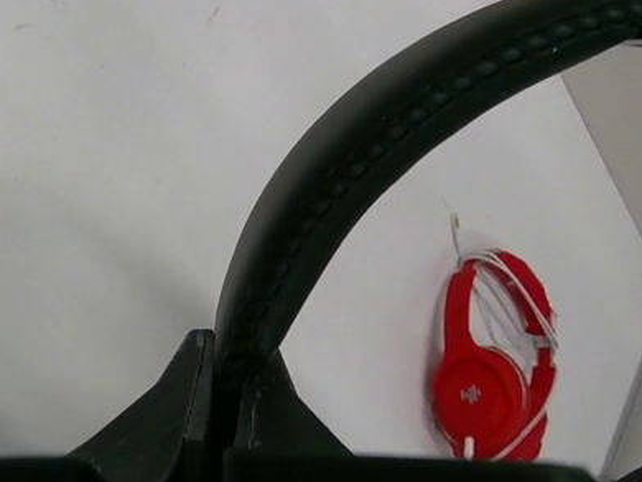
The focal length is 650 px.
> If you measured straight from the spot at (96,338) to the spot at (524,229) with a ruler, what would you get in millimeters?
about 482 mm
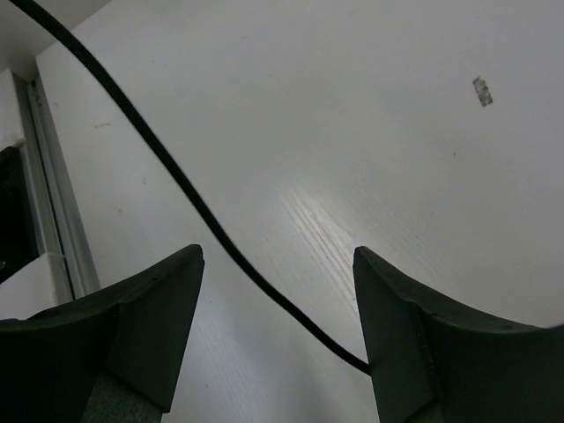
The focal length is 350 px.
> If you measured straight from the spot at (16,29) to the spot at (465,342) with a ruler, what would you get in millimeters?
about 718 mm
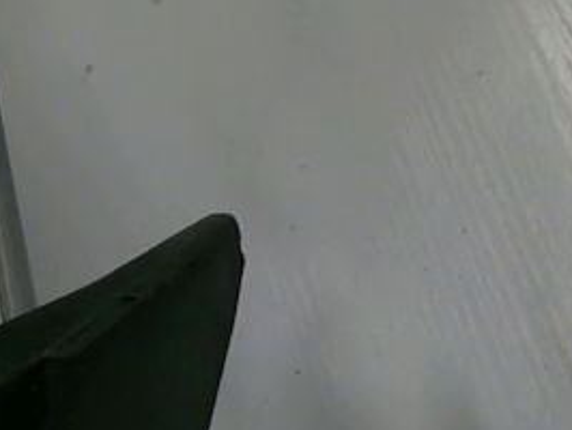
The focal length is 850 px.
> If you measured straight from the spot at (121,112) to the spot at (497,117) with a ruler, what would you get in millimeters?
about 152 mm
